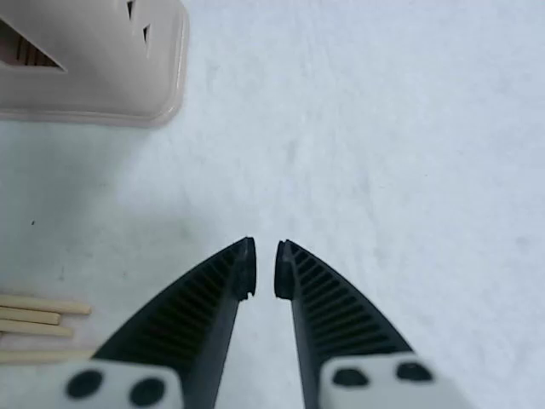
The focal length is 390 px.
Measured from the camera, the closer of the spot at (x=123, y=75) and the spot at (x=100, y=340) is the spot at (x=123, y=75).
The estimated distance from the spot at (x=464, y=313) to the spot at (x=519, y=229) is 1.9 in.
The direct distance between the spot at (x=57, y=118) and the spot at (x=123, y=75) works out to 2.6 in.
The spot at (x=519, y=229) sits 7.4 in from the camera.
